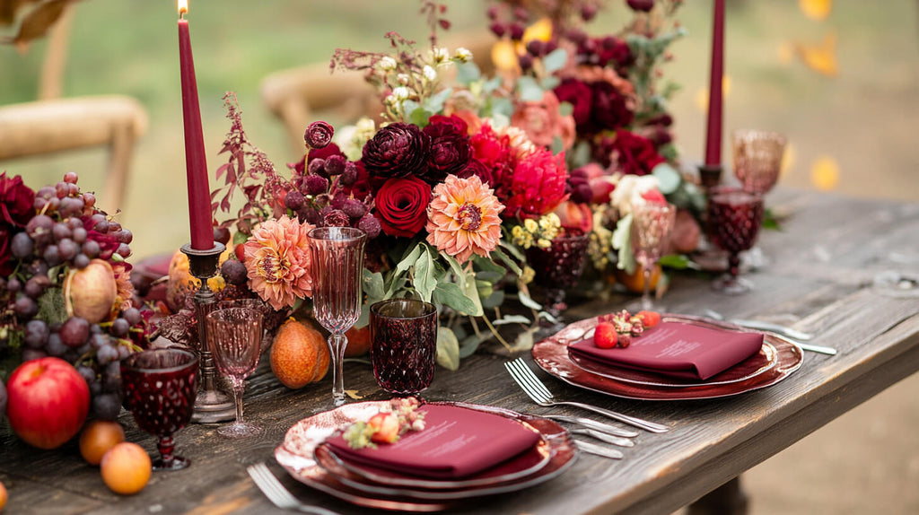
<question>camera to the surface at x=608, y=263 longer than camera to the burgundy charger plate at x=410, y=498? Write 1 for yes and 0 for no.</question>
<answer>1</answer>
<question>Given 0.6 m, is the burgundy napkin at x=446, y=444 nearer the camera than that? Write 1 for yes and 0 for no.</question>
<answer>0</answer>
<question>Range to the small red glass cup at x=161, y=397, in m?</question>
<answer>1.42</answer>
